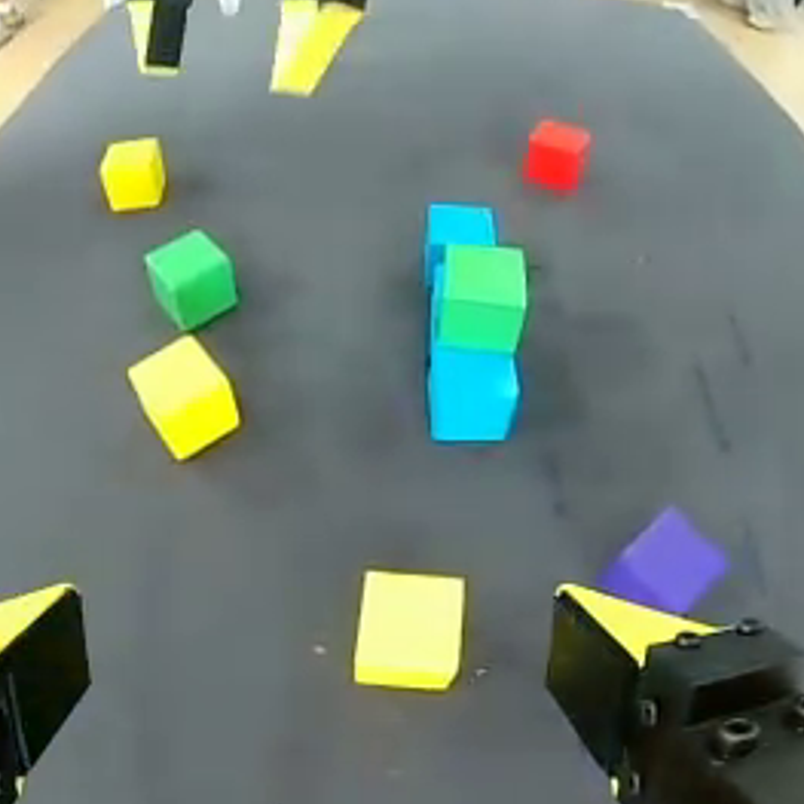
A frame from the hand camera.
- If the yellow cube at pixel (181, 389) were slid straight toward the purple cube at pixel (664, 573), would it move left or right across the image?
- right
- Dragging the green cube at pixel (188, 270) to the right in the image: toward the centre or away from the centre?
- toward the centre
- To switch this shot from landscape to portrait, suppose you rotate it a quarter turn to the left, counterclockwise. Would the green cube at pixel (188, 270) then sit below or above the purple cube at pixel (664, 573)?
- below
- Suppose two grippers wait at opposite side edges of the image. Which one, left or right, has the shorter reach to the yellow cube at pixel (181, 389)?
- left
